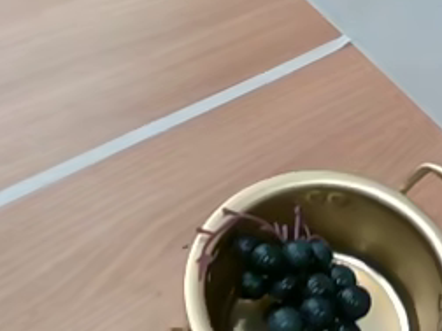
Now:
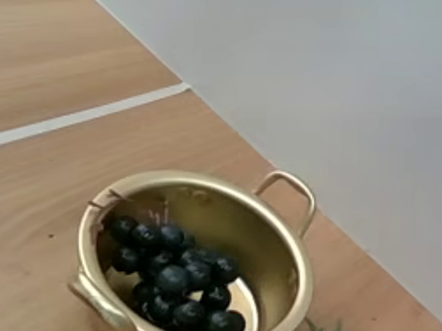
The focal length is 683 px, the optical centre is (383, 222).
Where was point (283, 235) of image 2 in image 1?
[434, 244]
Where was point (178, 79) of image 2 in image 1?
[337, 32]
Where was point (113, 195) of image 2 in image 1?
[228, 213]
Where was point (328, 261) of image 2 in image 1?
out of view
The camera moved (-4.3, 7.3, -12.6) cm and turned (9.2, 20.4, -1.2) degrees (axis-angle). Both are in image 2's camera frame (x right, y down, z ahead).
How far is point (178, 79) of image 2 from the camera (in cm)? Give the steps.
Match in image 1: (337, 32)
Lens distortion: small
Without the rotation = (337, 32) rotated by (-9.2, -20.4, 1.2) degrees = (84, 132)
Shift in x = 84 - 178 = -94 px
Pixels from centre = 84 - 383 = -299 px
Depth = (focal length * move right - pixels from centre * move ahead) / shift = (683 * (-4.3) - (-299) * (-12.6)) / (-94) = (-2936.9 - 3767.4) / (-94) = -6704.3 / (-94) = 71.3 cm
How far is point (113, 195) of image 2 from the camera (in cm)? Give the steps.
Match in image 1: (228, 213)
Lens distortion: small
Without the rotation = (228, 213) rotated by (-9.2, -20.4, 1.2) degrees = (-69, 326)
Shift in x = -69 - 113 = -182 px
Pixels from centre = -69 - 383 = -452 px
Depth = (focal length * move right - pixels from centre * move ahead) / shift = (683 * (-4.3) - (-452) * (-12.6)) / (-182) = (-2936.9 - 5695.2) / (-182) = -8632.1 / (-182) = 47.4 cm
